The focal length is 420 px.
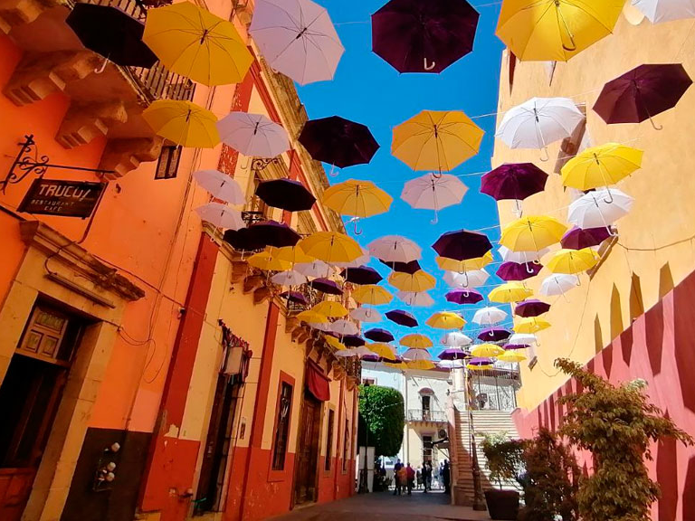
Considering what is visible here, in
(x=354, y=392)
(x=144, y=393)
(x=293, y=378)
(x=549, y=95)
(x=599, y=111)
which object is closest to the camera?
(x=599, y=111)

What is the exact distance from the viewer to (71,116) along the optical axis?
515 cm

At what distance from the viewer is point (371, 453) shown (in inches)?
1078

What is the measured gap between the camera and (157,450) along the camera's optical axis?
6.45 meters

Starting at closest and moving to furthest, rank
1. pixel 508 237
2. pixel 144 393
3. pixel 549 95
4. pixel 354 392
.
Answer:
pixel 144 393, pixel 508 237, pixel 549 95, pixel 354 392

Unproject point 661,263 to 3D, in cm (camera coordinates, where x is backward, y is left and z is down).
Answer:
(-569, -448, 4)

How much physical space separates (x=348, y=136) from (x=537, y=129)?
268cm

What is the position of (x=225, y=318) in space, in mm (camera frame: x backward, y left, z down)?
(-8746, 2461, 1190)

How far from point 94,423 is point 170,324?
1865mm

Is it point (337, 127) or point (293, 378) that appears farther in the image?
point (293, 378)

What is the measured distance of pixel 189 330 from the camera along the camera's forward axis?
7.42 m

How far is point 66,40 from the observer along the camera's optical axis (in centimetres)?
450

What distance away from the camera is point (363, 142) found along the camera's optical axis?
6173 mm

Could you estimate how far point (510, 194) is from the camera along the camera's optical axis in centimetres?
690

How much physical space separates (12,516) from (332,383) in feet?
42.9

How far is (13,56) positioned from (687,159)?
7797 mm

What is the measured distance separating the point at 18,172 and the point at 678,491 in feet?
27.2

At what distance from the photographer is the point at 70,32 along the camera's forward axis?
4.41 meters

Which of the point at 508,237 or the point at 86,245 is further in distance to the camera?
the point at 508,237

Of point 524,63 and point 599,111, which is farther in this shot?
point 524,63

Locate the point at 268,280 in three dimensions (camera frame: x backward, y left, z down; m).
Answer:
(-10.01, 1.84, 0.48)

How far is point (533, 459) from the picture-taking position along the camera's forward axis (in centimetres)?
812

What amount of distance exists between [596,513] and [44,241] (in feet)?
22.0
